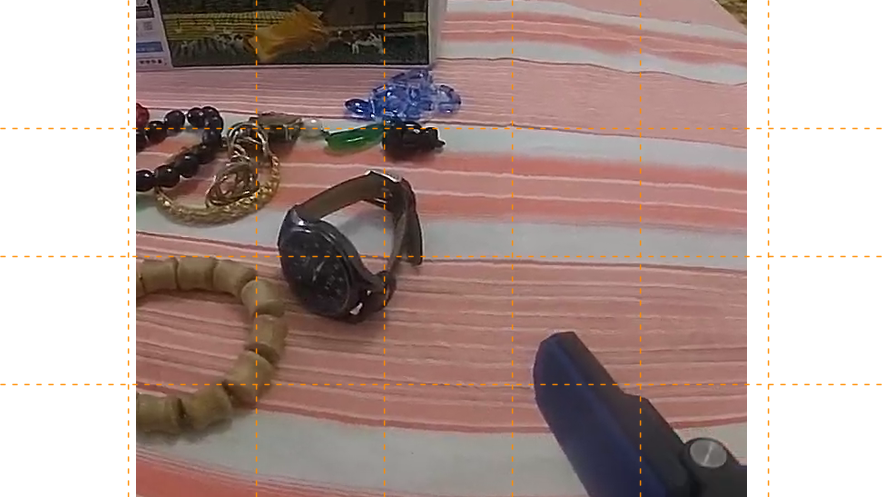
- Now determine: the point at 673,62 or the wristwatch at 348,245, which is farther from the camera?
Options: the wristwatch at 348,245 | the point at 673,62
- the point at 673,62
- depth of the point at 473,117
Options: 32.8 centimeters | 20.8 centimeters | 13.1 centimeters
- 32.8 centimeters
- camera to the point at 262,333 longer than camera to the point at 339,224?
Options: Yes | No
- No
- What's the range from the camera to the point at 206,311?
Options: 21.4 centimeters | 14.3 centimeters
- 21.4 centimeters
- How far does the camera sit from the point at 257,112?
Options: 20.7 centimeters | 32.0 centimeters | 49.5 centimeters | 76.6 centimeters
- 32.0 centimeters
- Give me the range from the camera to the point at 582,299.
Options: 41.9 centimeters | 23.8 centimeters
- 23.8 centimeters
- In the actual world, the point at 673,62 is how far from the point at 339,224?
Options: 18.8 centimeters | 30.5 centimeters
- 30.5 centimeters
